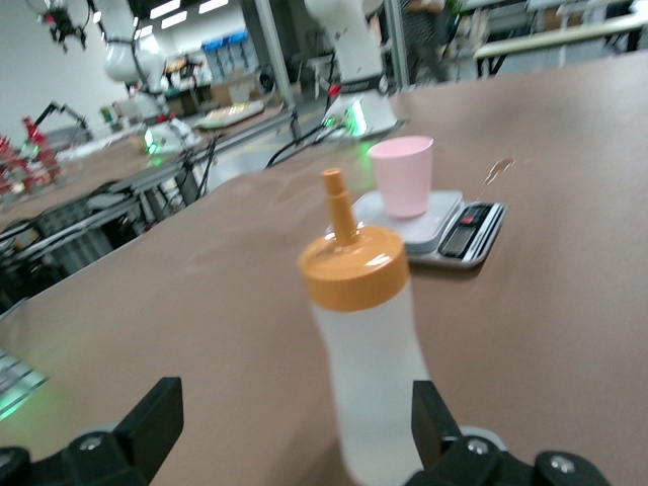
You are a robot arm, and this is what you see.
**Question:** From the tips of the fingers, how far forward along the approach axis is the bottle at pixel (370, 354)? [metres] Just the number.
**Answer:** 0.029

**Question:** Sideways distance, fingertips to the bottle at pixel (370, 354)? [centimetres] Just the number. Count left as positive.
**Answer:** -3.3

